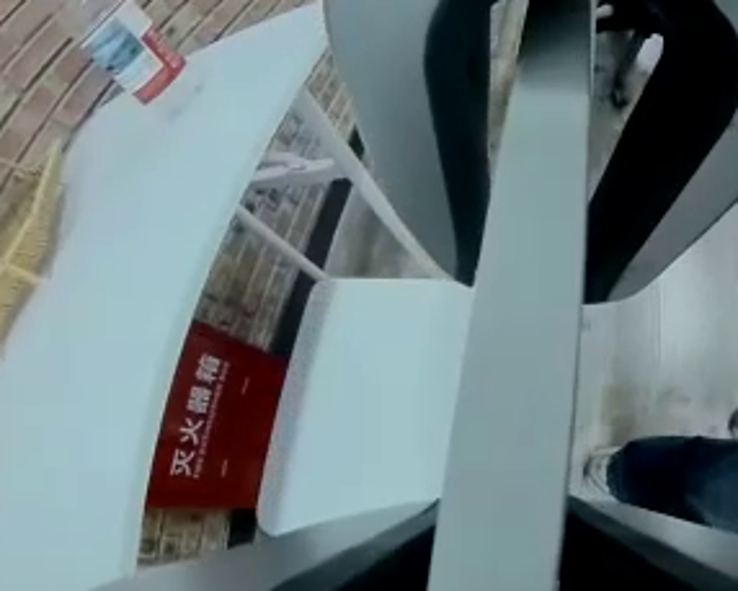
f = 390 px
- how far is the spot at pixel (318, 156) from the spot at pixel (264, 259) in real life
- 38.7 cm
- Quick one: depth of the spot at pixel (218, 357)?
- 75.7 cm
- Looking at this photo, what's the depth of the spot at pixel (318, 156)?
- 125.3 cm
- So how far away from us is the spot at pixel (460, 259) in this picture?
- 11.1 cm
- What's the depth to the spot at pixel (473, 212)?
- 9.9 cm
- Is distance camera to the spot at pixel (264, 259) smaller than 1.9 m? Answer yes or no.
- yes
